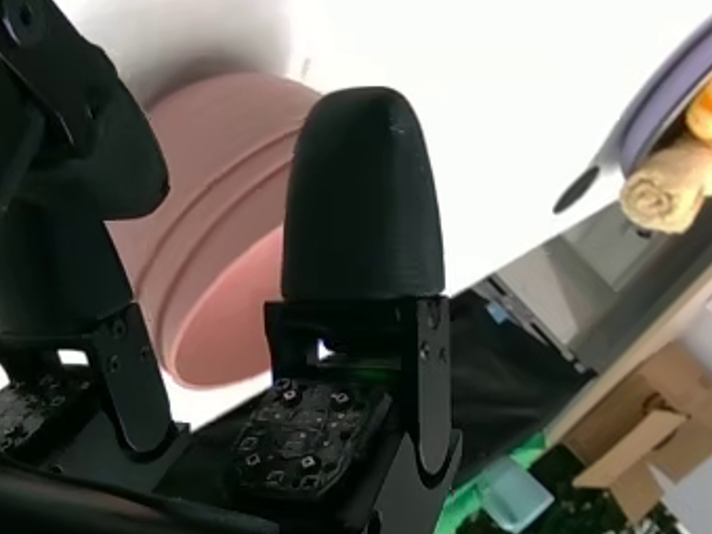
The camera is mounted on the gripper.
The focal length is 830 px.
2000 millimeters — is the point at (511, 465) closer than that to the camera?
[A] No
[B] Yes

B

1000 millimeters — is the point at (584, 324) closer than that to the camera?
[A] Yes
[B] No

B

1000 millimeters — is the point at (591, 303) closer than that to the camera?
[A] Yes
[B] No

B

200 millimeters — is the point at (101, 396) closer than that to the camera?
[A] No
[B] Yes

B

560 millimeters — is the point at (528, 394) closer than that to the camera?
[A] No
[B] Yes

A

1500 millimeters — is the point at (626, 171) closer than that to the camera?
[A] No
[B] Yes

B

